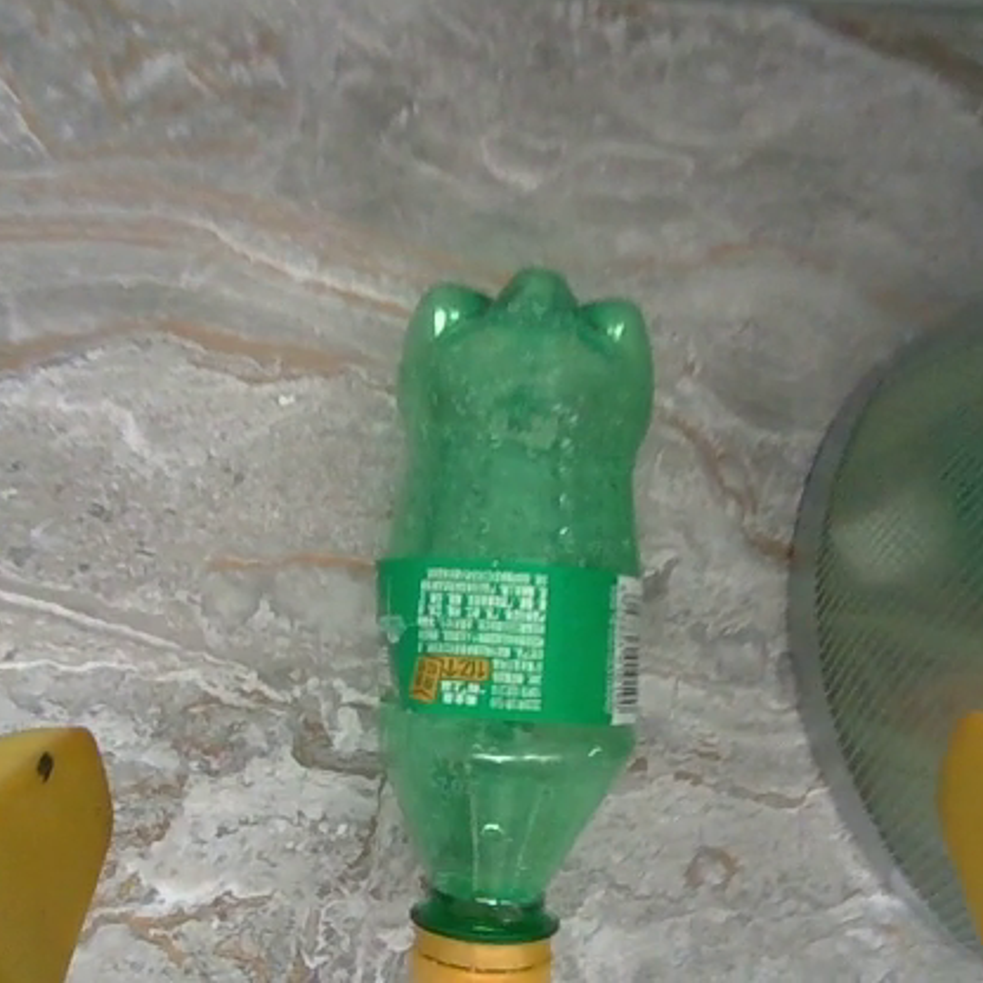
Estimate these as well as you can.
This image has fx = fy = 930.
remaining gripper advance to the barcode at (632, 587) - 9.8cm.
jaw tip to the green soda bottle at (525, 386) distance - 11.8cm.
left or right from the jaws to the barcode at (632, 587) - Right.
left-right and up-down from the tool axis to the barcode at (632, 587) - Right 2.5cm, down 4.9cm.
